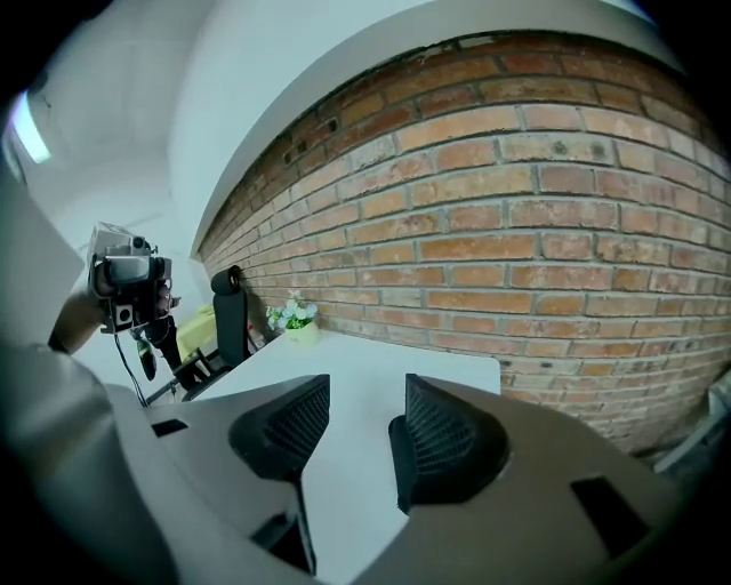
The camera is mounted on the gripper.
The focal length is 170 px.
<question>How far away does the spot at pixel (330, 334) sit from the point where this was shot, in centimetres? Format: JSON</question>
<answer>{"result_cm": 65.6}</answer>
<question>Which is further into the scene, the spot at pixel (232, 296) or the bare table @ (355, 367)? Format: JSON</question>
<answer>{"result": "spot at pixel (232, 296)"}</answer>
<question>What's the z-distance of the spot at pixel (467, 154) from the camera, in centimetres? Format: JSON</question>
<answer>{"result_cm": 23.9}</answer>
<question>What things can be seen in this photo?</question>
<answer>A white table, a potted plant with pale flowers, a black chair, a brick wall, a hand holding a device, and a gripper with black fingers are in view.</answer>
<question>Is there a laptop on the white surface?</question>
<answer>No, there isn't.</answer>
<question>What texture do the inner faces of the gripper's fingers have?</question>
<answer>The inner faces of the black fingers have a ridged, grid-like texture.</answer>
